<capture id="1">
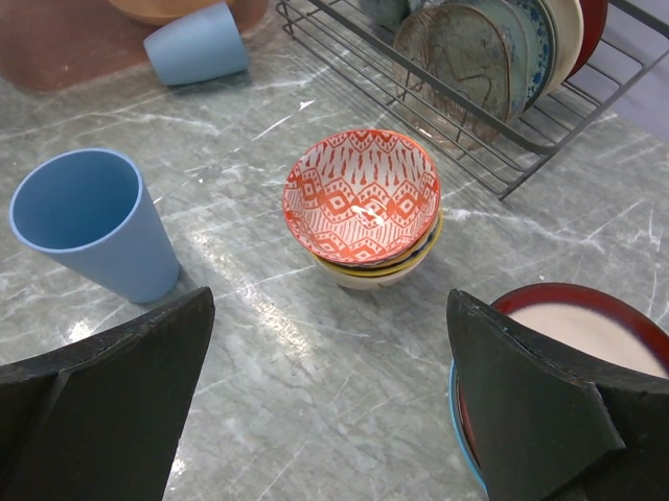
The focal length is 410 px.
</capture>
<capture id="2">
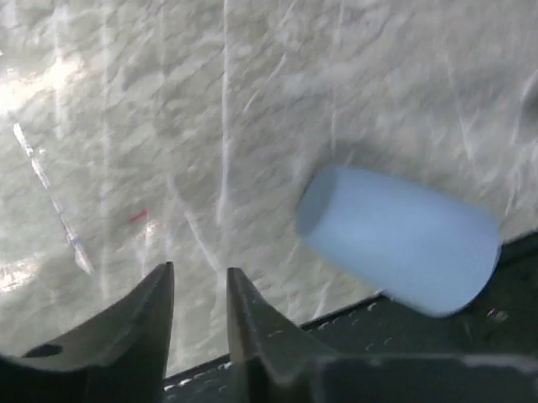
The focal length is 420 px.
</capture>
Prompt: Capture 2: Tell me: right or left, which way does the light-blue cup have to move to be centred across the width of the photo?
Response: left

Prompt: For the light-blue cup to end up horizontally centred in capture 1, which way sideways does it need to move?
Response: right

